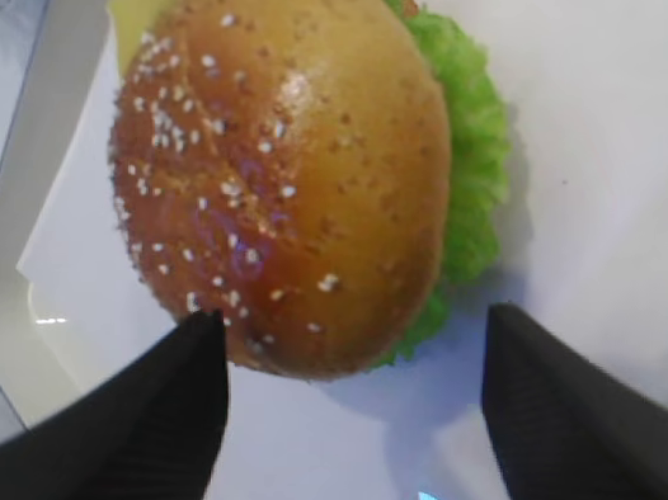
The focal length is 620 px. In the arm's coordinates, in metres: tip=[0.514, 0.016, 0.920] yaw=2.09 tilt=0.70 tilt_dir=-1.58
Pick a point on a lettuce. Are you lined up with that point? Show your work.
Lettuce: at (473, 147)
Where the gripper would land if it went straight down: (366, 370)
Gap right in the image ≈ 0.006 m
Gap up in the image ≈ 0.047 m
Image right, in the arm's axes = (cos(yaw), sin(yaw)) = (cos(2.09), sin(2.09)) = (-0.496, 0.868)
Image up, in the arm's axes = (-sin(yaw), cos(yaw)) = (-0.868, -0.496)
Move = gap right × image right + gap up × image up = 0.006 × (-0.496, 0.868) + 0.047 × (-0.868, -0.496) = (-0.044, -0.018) m
Target = tip + move = (0.514, 0.016) + (-0.044, -0.018) = (0.470, -0.002) m
Length of the move = √((-0.044)² + (-0.018)²) = 0.048 m
Lined up (within 0.02 m)? 0.048 ≥ 0.02, so no
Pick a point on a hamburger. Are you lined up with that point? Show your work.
Hamburger: at (283, 161)
Where the gripper would land if it went straight down: (366, 370)
Gap right in the image ≈ -0.006 m
Gap up in the image ≈ 0.042 m
Image right, in the arm's axes = (cos(yaw), sin(yaw)) = (cos(2.09), sin(2.09)) = (-0.496, 0.868)
Image up, in the arm's axes = (-sin(yaw), cos(yaw)) = (-0.868, -0.496)
Move = gap right × image right + gap up × image up = -0.006 × (-0.496, 0.868) + 0.042 × (-0.868, -0.496) = (-0.033, -0.026) m
Target = tip + move = (0.514, 0.016) + (-0.033, -0.026) = (0.481, -0.010) m
Length of the move = √((-0.033)² + (-0.026)²) = 0.042 m
Lined up (within 0.02 m)? 0.042 ≥ 0.02, so no
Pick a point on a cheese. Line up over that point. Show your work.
Cheese: at (136, 14)
Where the gripper would land if it went straight down: (366, 370)
Gap right in the image ≈ -0.076 m
Gap up in the image ≈ 0.085 m
Image right, in the arm's axes = (cos(yaw), sin(yaw)) = (cos(2.09), sin(2.09)) = (-0.496, 0.868)
Image up, in the arm's axes = (-sin(yaw), cos(yaw)) = (-0.868, -0.496)
Move = gap right × image right + gap up × image up = -0.076 × (-0.496, 0.868) + 0.085 × (-0.868, -0.496) = (-0.036, -0.108) m
Target = tip + move = (0.514, 0.016) + (-0.036, -0.108) = (0.478, -0.092) m
Length of the move = √((-0.036)² + (-0.108)²) = 0.114 m
Lined up already (within 0.02 m)? 0.114 ≥ 0.02, so no
